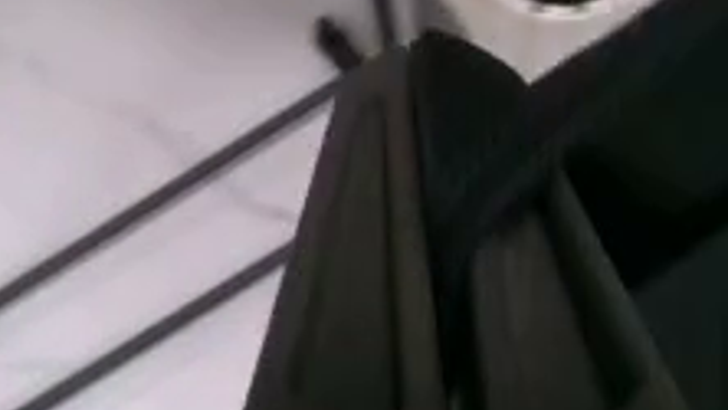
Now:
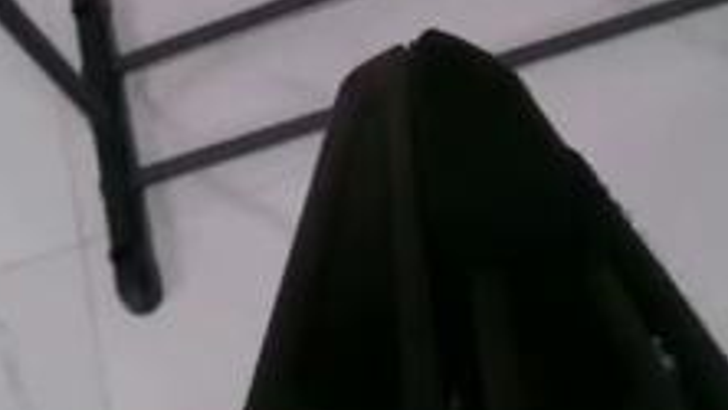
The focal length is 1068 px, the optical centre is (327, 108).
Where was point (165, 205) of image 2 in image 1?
out of view
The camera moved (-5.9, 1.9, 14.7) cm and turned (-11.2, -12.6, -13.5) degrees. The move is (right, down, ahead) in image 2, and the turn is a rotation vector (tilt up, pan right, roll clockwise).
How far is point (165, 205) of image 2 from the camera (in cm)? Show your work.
In image 1: out of view, so can't triangulate
Estimated depth ≈ 108.5 cm
